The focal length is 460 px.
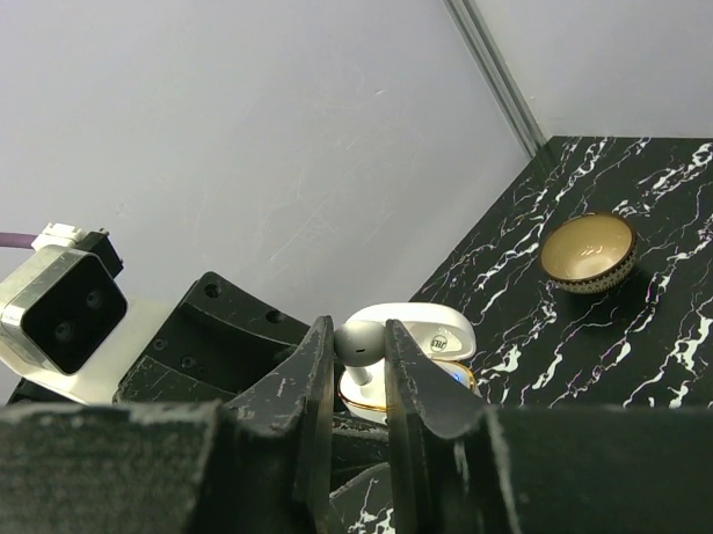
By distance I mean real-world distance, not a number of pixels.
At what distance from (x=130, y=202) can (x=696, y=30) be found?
2.352ft

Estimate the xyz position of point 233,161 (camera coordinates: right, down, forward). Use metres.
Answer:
(-0.170, -0.146, 0.633)

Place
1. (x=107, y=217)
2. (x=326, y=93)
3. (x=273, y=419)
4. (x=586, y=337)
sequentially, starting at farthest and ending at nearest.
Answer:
(x=326, y=93) > (x=107, y=217) > (x=586, y=337) > (x=273, y=419)

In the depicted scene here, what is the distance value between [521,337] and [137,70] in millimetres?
585

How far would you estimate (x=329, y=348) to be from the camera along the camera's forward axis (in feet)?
0.391

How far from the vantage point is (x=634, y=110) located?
2.160 ft

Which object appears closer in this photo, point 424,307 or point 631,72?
point 424,307

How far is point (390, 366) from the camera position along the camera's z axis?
0.106 meters

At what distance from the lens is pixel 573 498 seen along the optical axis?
29 millimetres

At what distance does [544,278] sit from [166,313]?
534mm

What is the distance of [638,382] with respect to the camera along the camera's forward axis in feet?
1.496

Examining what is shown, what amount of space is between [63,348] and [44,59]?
487 mm

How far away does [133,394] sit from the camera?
0.587ft

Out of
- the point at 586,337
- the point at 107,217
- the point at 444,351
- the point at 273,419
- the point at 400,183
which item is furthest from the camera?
the point at 400,183

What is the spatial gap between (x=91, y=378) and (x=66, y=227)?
2.86 inches

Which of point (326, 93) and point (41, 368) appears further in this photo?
point (326, 93)

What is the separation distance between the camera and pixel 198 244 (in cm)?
64.4

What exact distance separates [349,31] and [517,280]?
17.11 inches

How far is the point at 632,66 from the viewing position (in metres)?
0.607

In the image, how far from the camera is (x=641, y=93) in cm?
62.8

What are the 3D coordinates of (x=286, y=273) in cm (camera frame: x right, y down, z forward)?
(-10.8, 1.1, 71.2)

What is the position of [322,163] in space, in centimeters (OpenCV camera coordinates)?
(-5.1, -15.6, 69.2)

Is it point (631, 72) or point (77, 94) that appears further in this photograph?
point (631, 72)
